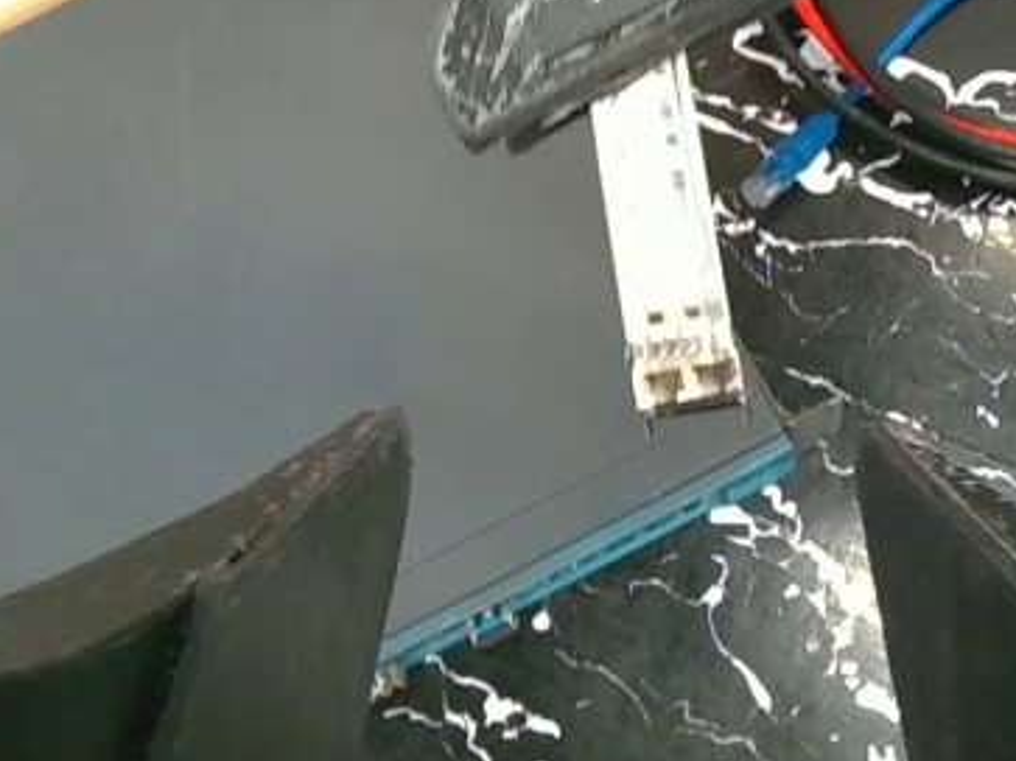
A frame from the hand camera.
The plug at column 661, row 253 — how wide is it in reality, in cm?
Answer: 1.3 cm
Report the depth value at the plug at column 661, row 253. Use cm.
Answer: 13.8 cm
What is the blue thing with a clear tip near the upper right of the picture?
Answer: A network cable connector.
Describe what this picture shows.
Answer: Dark gripper fingers are over a flat grey device with a blue edge, with a silver metal module above it and some cables on a black marbled surface.
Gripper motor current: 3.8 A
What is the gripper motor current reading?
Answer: The gripper motor current is 3.8 A.
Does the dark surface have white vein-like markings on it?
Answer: Yes, it does.
